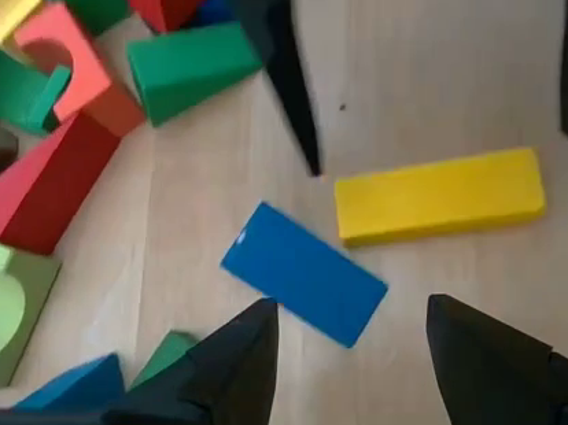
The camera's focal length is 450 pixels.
The blue block at x=280, y=258, when compared with the red block at x=29, y=202 in the photo, sits on the right.
For it to be horizontally centred in the picture, the yellow bar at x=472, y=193 would have to travel to the left.
For the green block at x=188, y=63 to get to the red block at x=29, y=202, it must be dragged across the image to the left.
Toward the yellow bar, the green block at x=188, y=63 must move in the image in this vertical direction: down.
The blue block at x=280, y=258 is the target; the vertical direction the green block at x=188, y=63 needs to travel in the image is down.
